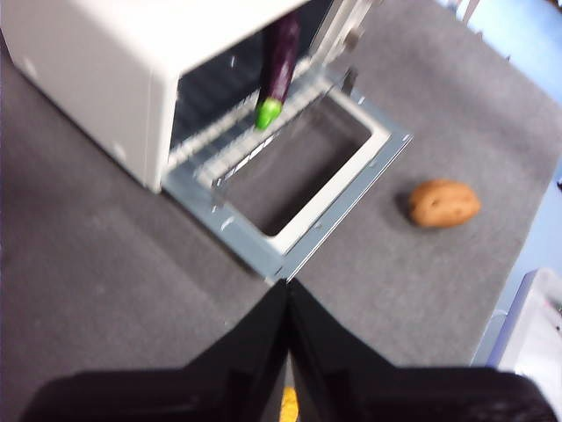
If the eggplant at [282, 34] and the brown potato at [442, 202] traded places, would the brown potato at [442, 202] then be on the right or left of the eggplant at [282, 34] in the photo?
Left.
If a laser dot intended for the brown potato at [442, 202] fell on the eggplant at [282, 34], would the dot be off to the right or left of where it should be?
Left.
